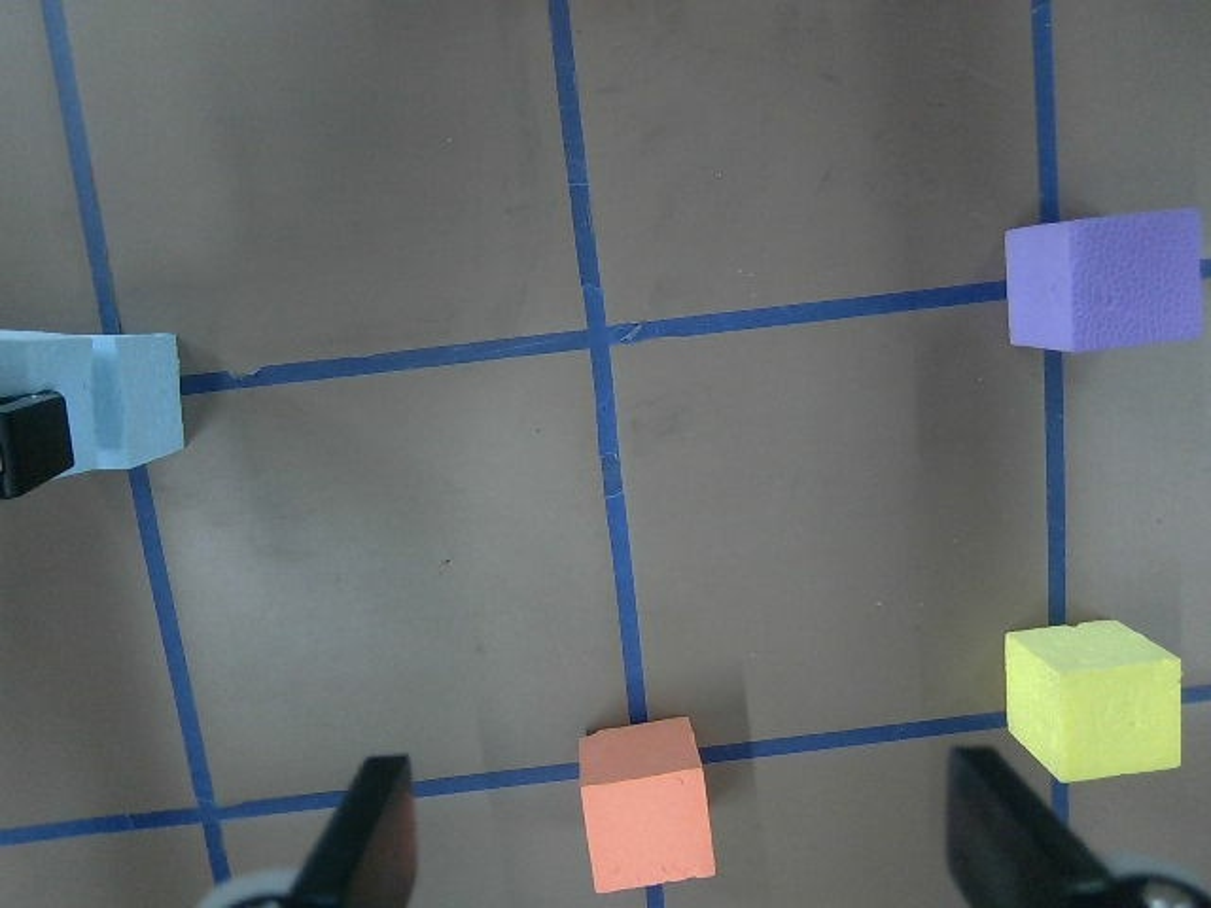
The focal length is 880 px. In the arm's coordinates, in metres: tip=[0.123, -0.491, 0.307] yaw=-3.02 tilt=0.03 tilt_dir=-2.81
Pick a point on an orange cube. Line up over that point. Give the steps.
Orange cube: pixel (640, 770)
Spot straight below the gripper: (616, 501)
Error right in the picture ≈ 0.008 m
Error up in the picture ≈ -0.129 m
Picture right, in the arm's axes = (cos(yaw), sin(yaw)) = (cos(-3.02), sin(-3.02)) = (-0.993, -0.121)
Picture up, in the arm's axes = (-sin(yaw), cos(yaw)) = (0.121, -0.993)
Move = error right * picture right + error up * picture up = 0.008 * (-0.993, -0.121) + (-0.129) * (0.121, -0.993) = (-0.024, 0.127) m
New position = tip + move = (0.123, -0.491) + (-0.024, 0.127) = (0.099, -0.364) m
Distance to move = sqrt((-0.024)^2 + 0.127^2) = 0.129 m
Lined up before moving (within 0.02 m)? 0.129 >= 0.02, so no
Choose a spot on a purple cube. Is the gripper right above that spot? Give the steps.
Purple cube: pixel (1094, 282)
Spot straight below the gripper: (616, 501)
Error right in the picture ≈ 0.215 m
Error up in the picture ≈ 0.106 m
Picture right, in the arm's axes = (cos(yaw), sin(yaw)) = (cos(-3.02), sin(-3.02)) = (-0.993, -0.121)
Picture up, in the arm's axes = (-sin(yaw), cos(yaw)) = (0.121, -0.993)
Move = error right * picture right + error up * picture up = 0.215 * (-0.993, -0.121) + 0.106 * (0.121, -0.993) = (-0.201, -0.131) m
New position = tip + move = (0.123, -0.491) + (-0.201, -0.131) = (-0.078, -0.622) m
Distance to move = sqrt((-0.201)^2 + (-0.131)^2) = 0.240 m
Lined up (within 0.02 m)? 0.240 >= 0.02, so no
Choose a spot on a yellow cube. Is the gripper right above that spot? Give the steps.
Yellow cube: pixel (1090, 689)
Spot straight below the gripper: (616, 501)
Error right in the picture ≈ 0.231 m
Error up in the picture ≈ -0.091 m
Picture right, in the arm's axes = (cos(yaw), sin(yaw)) = (cos(-3.02), sin(-3.02)) = (-0.993, -0.121)
Picture up, in the arm's axes = (-sin(yaw), cos(yaw)) = (0.121, -0.993)
Move = error right * picture right + error up * picture up = 0.231 * (-0.993, -0.121) + (-0.091) * (0.121, -0.993) = (-0.240, 0.062) m
New position = tip + move = (0.123, -0.491) + (-0.240, 0.062) = (-0.117, -0.429) m
Distance to move = sqrt((-0.240)^2 + 0.062^2) = 0.248 m
Lined up (within 0.02 m)? 0.248 >= 0.02, so no
